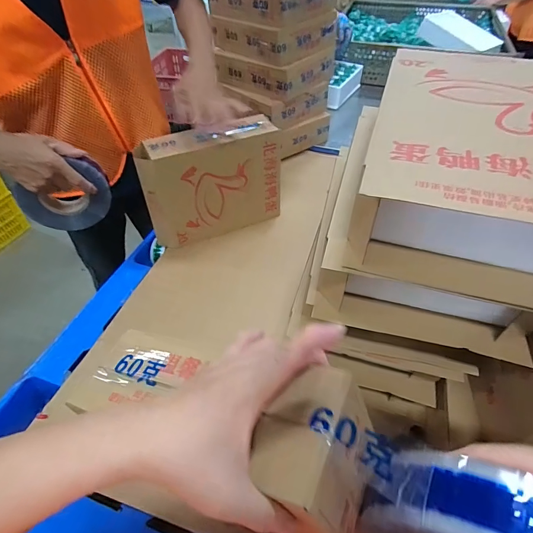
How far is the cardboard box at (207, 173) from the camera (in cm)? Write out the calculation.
Opposite edges: (144, 199), (280, 160)
Physical size ~ 34.0 cm
Size in pixels = sqrt((280 - 144)**2 + (199 - 160)**2) = 141 px
Focal length ~ 360 px
Depth = focal length * physical size / size in pixels = 360 * 34.0 / 141 = 86.8 cm
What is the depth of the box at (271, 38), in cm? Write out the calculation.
Opposite edges: (214, 42), (335, 37)
Physical size ~ 36.2 cm
Size in pixels = sqrt((335 - 214)**2 + (42 - 37)**2) = 121 px
Depth = focal length * physical size / size in pixels = 360 * 36.2 / 121 = 107.7 cm
